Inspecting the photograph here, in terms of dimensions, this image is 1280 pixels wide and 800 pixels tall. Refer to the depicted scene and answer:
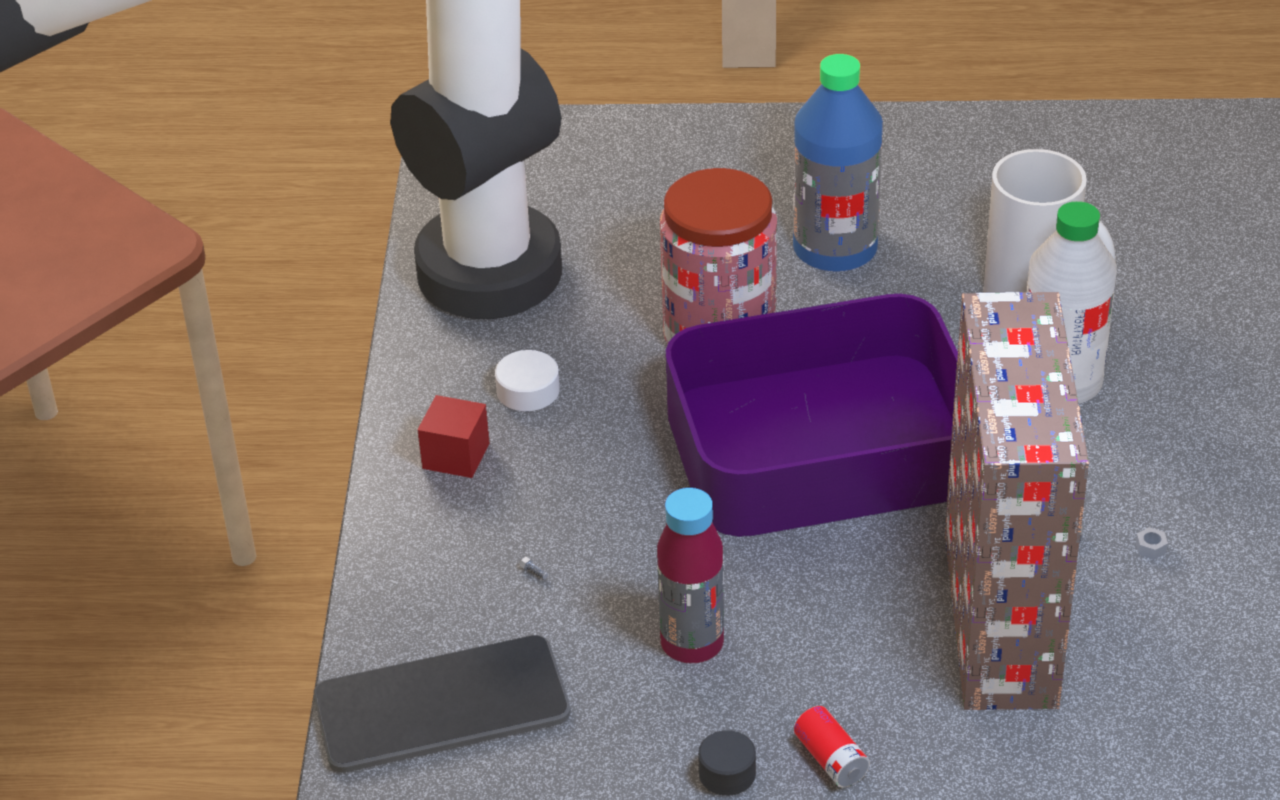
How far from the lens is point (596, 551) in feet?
5.81

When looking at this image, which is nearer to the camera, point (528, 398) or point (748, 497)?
point (748, 497)

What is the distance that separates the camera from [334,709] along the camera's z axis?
1660 mm

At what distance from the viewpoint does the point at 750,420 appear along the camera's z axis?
1864 millimetres

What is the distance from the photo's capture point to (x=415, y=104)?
6.109ft

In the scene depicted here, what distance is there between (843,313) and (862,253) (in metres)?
0.13

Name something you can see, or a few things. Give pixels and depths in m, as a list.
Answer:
- cylinder (527, 380): 1.877 m
- battery (831, 746): 1.602 m

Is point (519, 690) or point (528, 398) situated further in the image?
point (528, 398)

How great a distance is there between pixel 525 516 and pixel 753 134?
0.49 m

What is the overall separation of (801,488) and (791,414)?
0.12 meters

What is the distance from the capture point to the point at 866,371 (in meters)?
1.90

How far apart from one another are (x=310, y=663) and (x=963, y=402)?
4.428ft

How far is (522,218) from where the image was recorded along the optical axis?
1.95 meters

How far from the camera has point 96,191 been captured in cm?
270.8

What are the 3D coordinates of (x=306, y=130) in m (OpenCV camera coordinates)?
(-0.471, -0.381, 3.565)

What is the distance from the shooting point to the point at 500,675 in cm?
167.7

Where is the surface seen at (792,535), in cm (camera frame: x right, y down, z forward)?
(10.7, 9.5, 177.8)
